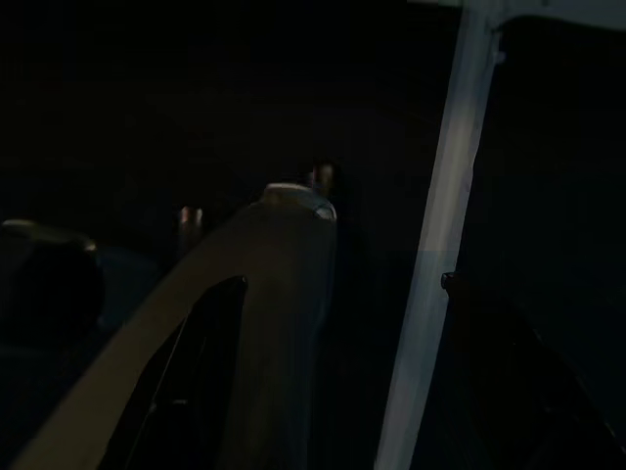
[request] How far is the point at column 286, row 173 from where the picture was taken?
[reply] Roughly 58.8 cm.
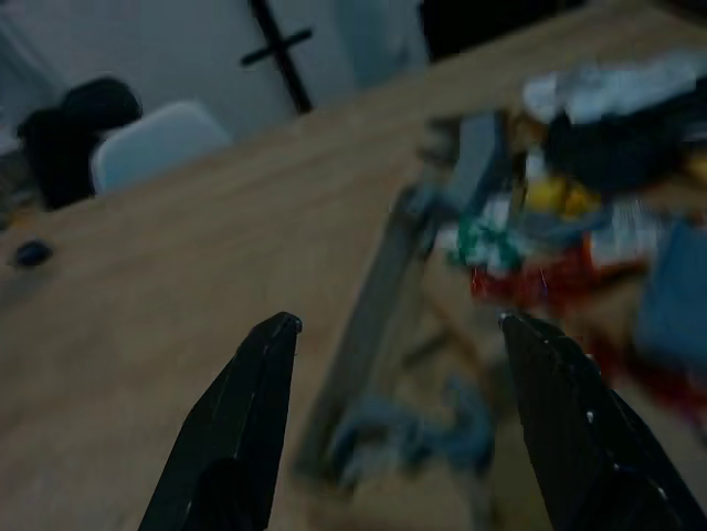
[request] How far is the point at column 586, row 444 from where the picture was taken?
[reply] Roughly 7.0 cm.
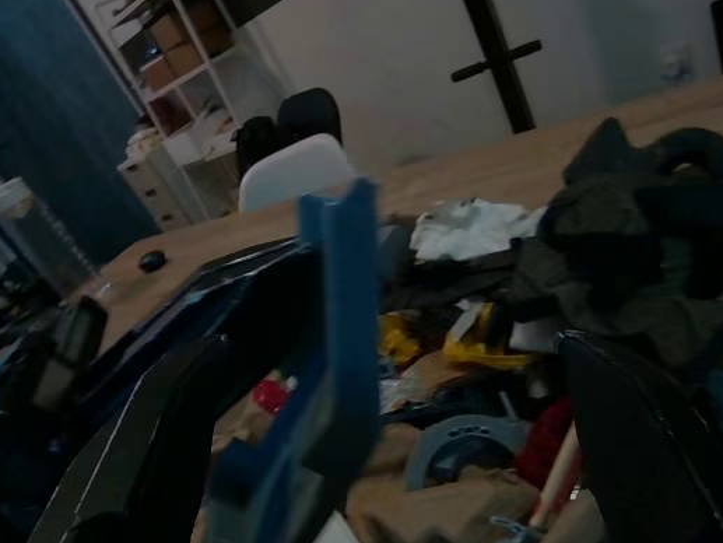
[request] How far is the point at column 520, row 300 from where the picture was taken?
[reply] Roughly 24.4 cm.
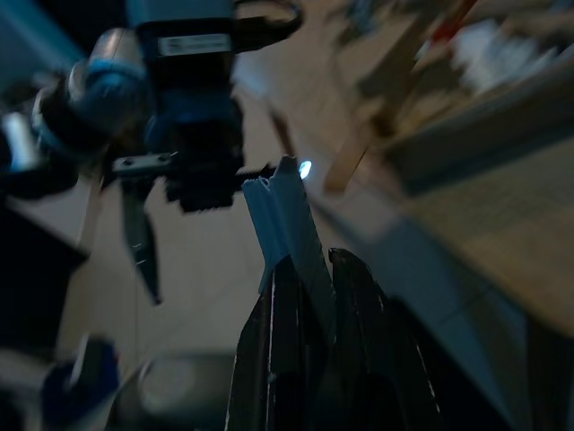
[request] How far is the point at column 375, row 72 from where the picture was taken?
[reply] Roughly 28.8 cm.
